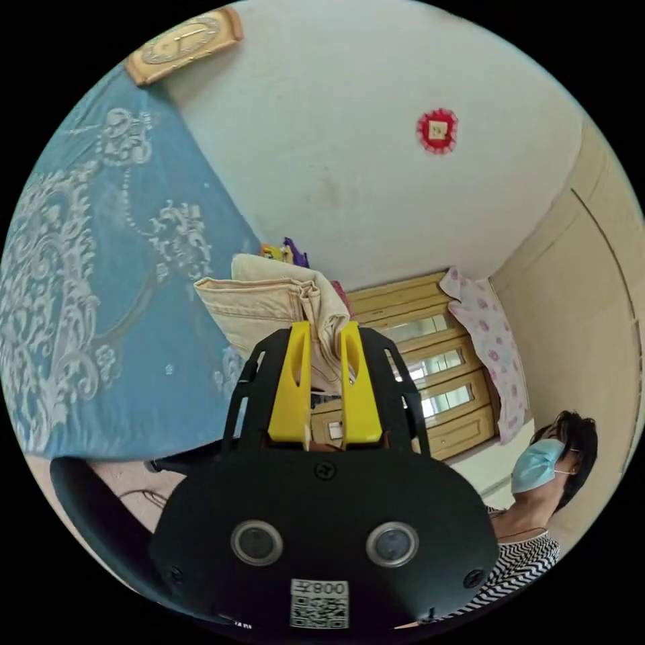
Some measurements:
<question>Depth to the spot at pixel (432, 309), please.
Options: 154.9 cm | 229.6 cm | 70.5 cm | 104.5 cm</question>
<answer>229.6 cm</answer>
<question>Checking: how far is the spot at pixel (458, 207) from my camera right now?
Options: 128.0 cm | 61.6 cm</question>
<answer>128.0 cm</answer>
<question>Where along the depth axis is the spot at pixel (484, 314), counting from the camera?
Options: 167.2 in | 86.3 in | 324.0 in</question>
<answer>86.3 in</answer>
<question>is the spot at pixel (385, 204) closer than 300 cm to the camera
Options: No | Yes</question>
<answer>Yes</answer>
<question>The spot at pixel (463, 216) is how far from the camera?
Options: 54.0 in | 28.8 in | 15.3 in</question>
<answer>54.0 in</answer>
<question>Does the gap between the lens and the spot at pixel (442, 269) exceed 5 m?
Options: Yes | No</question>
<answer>No</answer>
